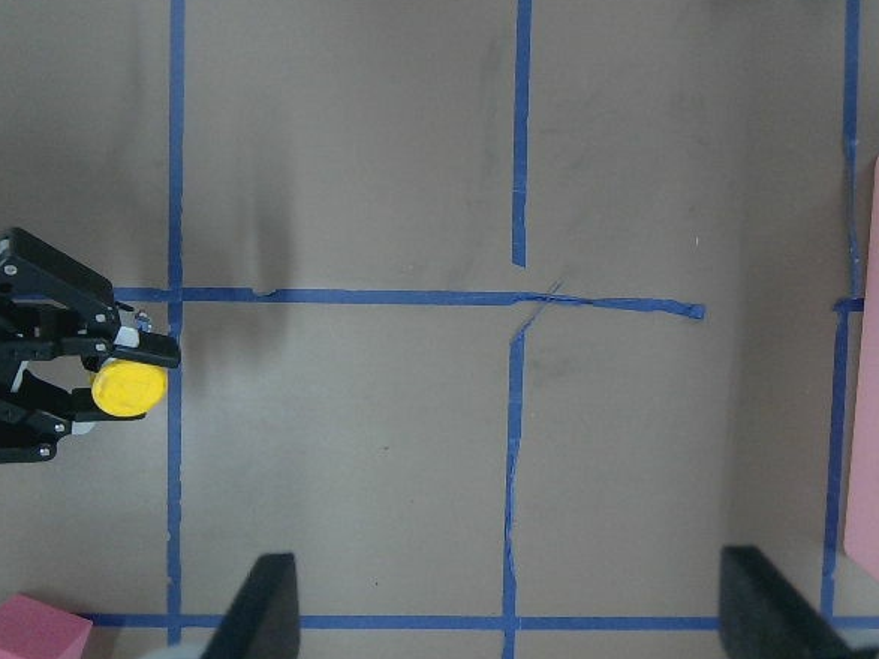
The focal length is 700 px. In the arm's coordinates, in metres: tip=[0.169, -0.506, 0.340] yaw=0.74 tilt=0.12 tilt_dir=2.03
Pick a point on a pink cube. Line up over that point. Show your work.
Pink cube: pixel (27, 635)
Where the gripper would land: (459, 404)
Offset right in the image: about -0.291 m
Offset up in the image: about -0.143 m
Image right, in the arm's axes = (cos(yaw), sin(yaw)) = (cos(0.74), sin(0.74)) = (0.738, 0.674)
Image up, in the arm's axes = (-sin(yaw), cos(yaw)) = (-0.674, 0.738)
Move = offset right * image right + offset up * image up = -0.291 * (0.738, 0.674) + (-0.143) * (-0.674, 0.738) = (-0.118, -0.302) m
Goal = tip + move = (0.169, -0.506) + (-0.118, -0.302) = (0.051, -0.808) m
Length of the move = sqrt((-0.118)^2 + (-0.302)^2) = 0.324 m
Already lined up (within 0.02 m)? 0.324 >= 0.02, so no
